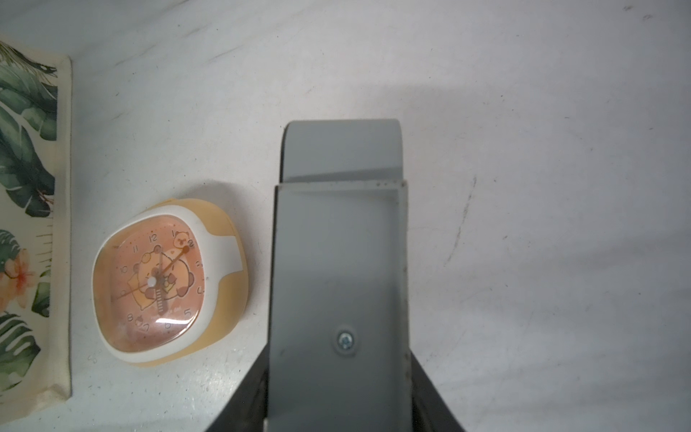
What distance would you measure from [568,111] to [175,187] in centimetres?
29.7

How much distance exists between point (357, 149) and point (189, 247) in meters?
0.126

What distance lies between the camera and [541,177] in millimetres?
161

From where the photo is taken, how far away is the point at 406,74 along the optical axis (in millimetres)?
184

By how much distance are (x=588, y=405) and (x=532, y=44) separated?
0.726ft

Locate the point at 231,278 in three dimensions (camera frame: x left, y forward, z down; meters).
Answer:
(0.065, 0.150, 0.036)

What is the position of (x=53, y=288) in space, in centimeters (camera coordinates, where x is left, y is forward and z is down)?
(23.8, 20.3, 5.7)

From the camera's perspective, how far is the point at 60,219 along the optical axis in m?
0.212

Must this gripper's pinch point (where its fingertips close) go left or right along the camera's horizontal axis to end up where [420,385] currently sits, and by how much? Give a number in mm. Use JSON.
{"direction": "right", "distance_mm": 24}

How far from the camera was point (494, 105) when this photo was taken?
17.2 centimetres

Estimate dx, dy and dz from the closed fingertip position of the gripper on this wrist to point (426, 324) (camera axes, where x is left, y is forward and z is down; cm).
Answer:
(-5.8, 6.3, 1.6)

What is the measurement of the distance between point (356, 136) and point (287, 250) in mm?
43

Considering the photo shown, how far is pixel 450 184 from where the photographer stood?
169mm

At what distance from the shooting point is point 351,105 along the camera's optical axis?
0.615ft

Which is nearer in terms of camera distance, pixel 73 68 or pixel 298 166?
pixel 298 166

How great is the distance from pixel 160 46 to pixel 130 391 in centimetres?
27.2

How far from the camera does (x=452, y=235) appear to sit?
16.4cm

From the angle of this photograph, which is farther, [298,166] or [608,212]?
[608,212]

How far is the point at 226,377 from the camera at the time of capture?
0.172m

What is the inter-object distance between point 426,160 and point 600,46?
0.458ft

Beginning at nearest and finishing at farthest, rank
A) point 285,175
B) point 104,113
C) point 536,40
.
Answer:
point 285,175, point 536,40, point 104,113

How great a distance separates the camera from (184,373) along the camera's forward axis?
0.176m

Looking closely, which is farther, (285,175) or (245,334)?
(245,334)

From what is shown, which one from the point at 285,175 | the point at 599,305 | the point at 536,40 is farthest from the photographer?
the point at 536,40

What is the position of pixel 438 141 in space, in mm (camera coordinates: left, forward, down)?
(-73, 174, -49)

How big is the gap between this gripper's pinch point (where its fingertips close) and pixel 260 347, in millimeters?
100

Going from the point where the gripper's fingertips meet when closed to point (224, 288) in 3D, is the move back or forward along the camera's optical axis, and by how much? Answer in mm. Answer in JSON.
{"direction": "forward", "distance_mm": 51}
